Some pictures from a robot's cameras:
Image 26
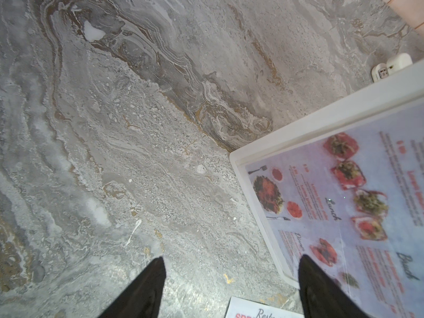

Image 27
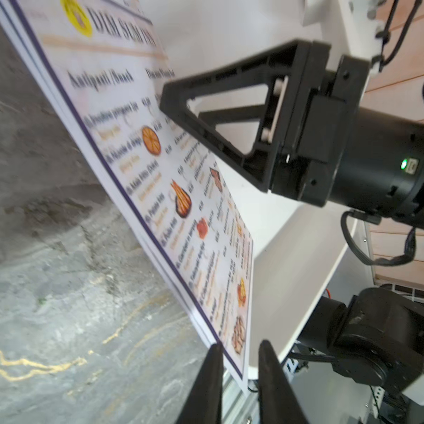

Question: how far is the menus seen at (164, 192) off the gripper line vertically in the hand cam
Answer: up by 4.6 centimetres

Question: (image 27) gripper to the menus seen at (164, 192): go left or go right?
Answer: left

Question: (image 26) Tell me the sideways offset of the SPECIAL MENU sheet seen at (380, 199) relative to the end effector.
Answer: right by 8.5 centimetres

